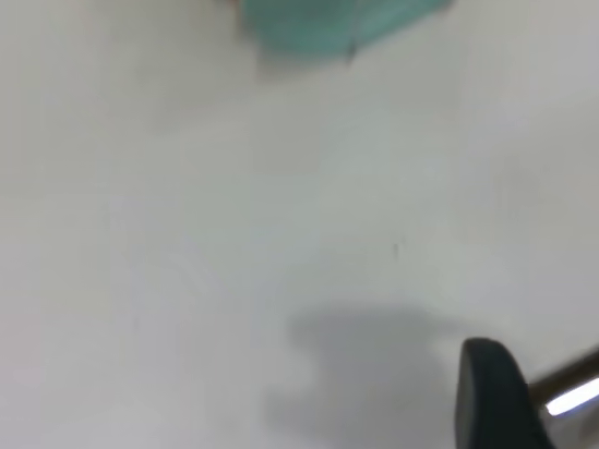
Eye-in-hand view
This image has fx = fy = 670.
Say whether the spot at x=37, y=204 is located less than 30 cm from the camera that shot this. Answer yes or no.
no
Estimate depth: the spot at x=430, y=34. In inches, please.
20.1 in
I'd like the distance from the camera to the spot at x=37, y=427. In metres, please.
0.520 m
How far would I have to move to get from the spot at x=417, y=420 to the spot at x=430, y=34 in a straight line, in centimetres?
29.1 cm
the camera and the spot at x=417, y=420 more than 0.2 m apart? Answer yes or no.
yes
